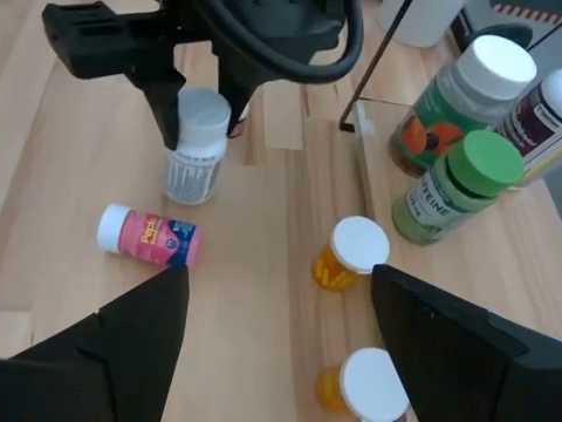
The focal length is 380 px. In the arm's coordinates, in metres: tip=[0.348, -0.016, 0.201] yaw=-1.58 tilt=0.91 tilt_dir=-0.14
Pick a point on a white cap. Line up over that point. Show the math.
White cap: pixel (498, 69)
Going straight down, the gripper lands at: (218, 379)
Error right in the picture ~ 0.172 m
Error up in the picture ~ 0.183 m
Picture right, in the arm's axes = (cos(yaw), sin(yaw)) = (cos(-1.58), sin(-1.58)) = (-0.009, -1.000)
Picture up, in the arm's axes = (-sin(yaw), cos(yaw)) = (1.000, -0.009)
Move = error right * picture right + error up * picture up = 0.172 * (-0.009, -1.000) + 0.183 * (1.000, -0.009) = (0.181, -0.174) m
Target = tip + move = (0.348, -0.016) + (0.181, -0.174) = (0.529, -0.190) m
Length of the move = sqrt(0.181**2 + (-0.174)**2) = 0.251 m
Lined up before the move (within 0.02 m)? 0.251 >= 0.02, so no
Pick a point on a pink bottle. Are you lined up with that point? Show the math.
Pink bottle: pixel (159, 239)
Going straight down, the gripper lands at: (218, 379)
Error right in the picture ~ -0.053 m
Error up in the picture ~ 0.093 m
Picture right, in the arm's axes = (cos(yaw), sin(yaw)) = (cos(-1.58), sin(-1.58)) = (-0.009, -1.000)
Picture up, in the arm's axes = (-sin(yaw), cos(yaw)) = (1.000, -0.009)
Move = error right * picture right + error up * picture up = -0.053 * (-0.009, -1.000) + 0.093 * (1.000, -0.009) = (0.093, 0.052) m
Target = tip + move = (0.348, -0.016) + (0.093, 0.052) = (0.441, 0.036) m
Length of the move = sqrt(0.093**2 + 0.052**2) = 0.107 m
Lined up (within 0.02 m)? 0.107 >= 0.02, so no
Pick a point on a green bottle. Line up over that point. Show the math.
Green bottle: pixel (477, 171)
Going straight down, the gripper lands at: (218, 379)
Error right in the picture ~ 0.149 m
Error up in the picture ~ 0.109 m
Picture right, in the arm's axes = (cos(yaw), sin(yaw)) = (cos(-1.58), sin(-1.58)) = (-0.009, -1.000)
Picture up, in the arm's axes = (-sin(yaw), cos(yaw)) = (1.000, -0.009)
Move = error right * picture right + error up * picture up = 0.149 * (-0.009, -1.000) + 0.109 * (1.000, -0.009) = (0.108, -0.150) m
Target = tip + move = (0.348, -0.016) + (0.108, -0.150) = (0.456, -0.166) m
Length of the move = sqrt(0.108**2 + (-0.150)**2) = 0.185 m
Lined up before the move (within 0.02 m)? 0.185 >= 0.02, so no
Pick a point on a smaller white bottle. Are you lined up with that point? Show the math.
Smaller white bottle: pixel (193, 162)
Going straight down, the gripper lands at: (218, 379)
Error right in the picture ~ -0.032 m
Error up in the picture ~ 0.146 m
Picture right, in the arm's axes = (cos(yaw), sin(yaw)) = (cos(-1.58), sin(-1.58)) = (-0.009, -1.000)
Picture up, in the arm's axes = (-sin(yaw), cos(yaw)) = (1.000, -0.009)
Move = error right * picture right + error up * picture up = -0.032 * (-0.009, -1.000) + 0.146 * (1.000, -0.009) = (0.146, 0.031) m
Target = tip + move = (0.348, -0.016) + (0.146, 0.031) = (0.494, 0.015) m
Length of the move = sqrt(0.146**2 + 0.031**2) = 0.149 m
Lined up (within 0.02 m)? 0.149 >= 0.02, so no
